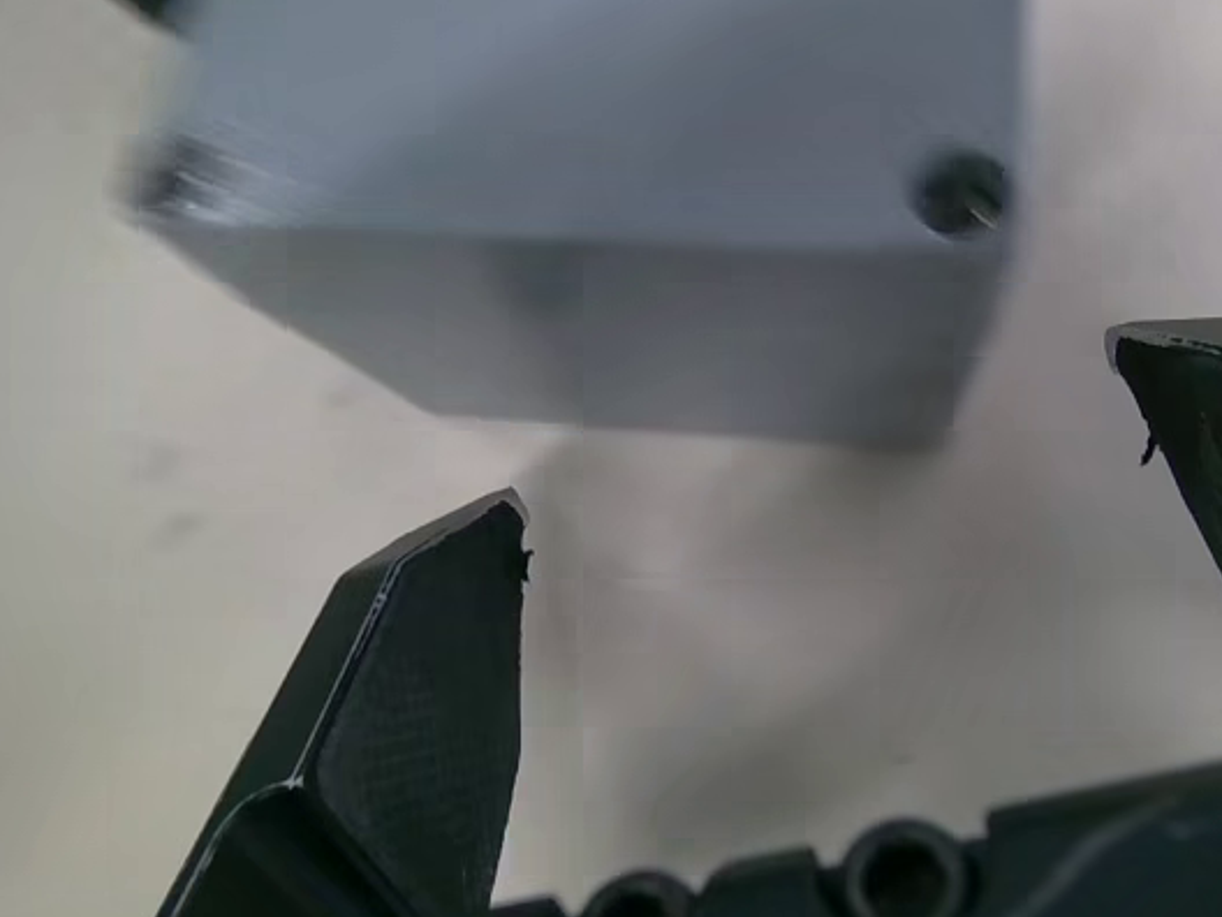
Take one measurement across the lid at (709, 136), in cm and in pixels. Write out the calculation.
Actual span ~ 7.5 cm
Edges: (162, 121), (1018, 146)
Span in pixels = sqrt((1018 - 162)**2 + (146 - 121)**2) = 856 px
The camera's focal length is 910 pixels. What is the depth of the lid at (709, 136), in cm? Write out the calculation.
Distance from the camera = focal length * actual span / span in pixels = 910 * 7.5 / 856 = 8.0 cm
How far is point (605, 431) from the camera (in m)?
0.122
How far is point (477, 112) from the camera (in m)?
0.077
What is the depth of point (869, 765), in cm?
10.1
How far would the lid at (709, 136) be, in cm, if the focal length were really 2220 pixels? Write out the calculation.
Distance from the camera = focal length * actual span / span in pixels = 2220 * 7.5 / 856 = 19.5 cm
